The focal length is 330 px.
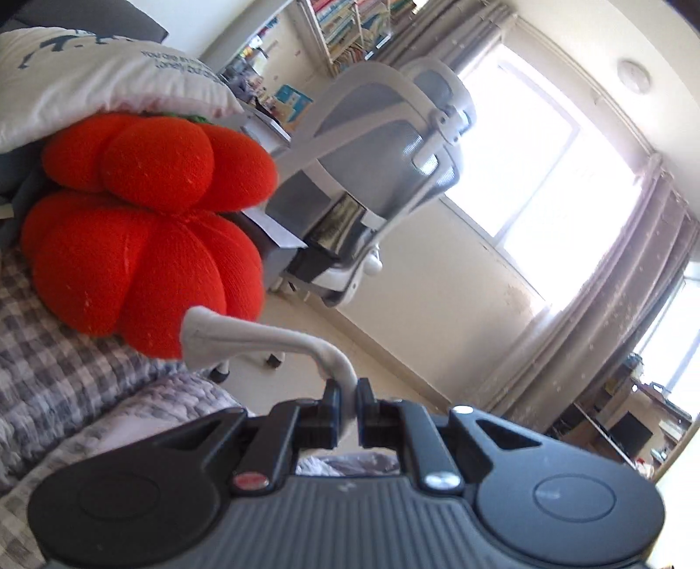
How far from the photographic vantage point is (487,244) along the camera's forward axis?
6.428ft

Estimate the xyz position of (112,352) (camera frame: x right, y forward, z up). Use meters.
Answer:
(-0.264, 0.299, -0.050)

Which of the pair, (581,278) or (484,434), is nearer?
(484,434)

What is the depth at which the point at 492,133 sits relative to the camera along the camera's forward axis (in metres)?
1.817

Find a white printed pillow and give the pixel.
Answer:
(97,74)

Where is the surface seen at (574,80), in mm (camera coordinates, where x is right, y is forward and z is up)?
(1657, 1483, 1651)

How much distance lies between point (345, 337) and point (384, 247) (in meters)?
0.628

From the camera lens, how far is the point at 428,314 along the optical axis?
2093 mm

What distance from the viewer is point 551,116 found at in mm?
1686

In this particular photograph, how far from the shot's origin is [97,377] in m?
0.268

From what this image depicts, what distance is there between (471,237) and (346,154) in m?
1.451

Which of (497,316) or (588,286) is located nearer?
(588,286)

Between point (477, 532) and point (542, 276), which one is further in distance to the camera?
point (542, 276)

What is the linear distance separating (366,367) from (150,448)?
75.81 inches

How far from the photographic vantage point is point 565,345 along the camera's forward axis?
1780 millimetres

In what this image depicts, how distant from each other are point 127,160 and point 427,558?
0.361m

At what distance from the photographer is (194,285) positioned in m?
0.310

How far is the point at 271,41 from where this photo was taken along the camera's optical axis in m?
1.105
